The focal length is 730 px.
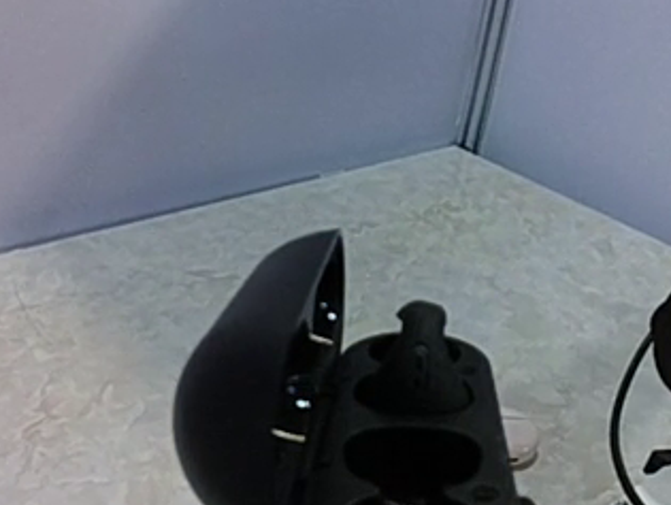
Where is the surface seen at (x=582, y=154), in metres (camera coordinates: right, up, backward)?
(0.347, 0.134, -0.971)

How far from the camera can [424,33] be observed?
92.5 centimetres

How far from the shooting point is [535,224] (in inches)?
33.15

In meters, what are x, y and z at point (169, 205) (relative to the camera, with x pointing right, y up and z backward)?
(-0.177, 0.047, -0.760)

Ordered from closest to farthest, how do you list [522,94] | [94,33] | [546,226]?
1. [94,33]
2. [546,226]
3. [522,94]

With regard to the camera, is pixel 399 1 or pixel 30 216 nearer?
pixel 30 216

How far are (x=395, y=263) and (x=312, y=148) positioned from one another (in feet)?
0.748

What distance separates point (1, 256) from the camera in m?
0.610

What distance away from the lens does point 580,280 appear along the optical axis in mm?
734

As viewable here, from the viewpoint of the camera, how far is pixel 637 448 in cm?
50.7

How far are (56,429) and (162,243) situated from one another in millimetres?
263

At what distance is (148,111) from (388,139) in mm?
383

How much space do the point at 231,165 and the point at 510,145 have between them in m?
0.468

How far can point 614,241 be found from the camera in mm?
823

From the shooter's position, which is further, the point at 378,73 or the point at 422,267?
the point at 378,73

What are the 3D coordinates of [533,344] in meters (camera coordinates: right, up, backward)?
(0.172, -0.083, -0.618)

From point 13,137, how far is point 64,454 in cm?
30.2

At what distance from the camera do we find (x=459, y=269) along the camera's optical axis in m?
0.720

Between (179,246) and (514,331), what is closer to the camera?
(514,331)

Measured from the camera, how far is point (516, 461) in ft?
1.557

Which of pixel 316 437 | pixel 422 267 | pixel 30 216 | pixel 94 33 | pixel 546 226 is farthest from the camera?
pixel 546 226

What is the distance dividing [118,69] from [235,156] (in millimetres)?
188

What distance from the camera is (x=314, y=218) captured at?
774 mm
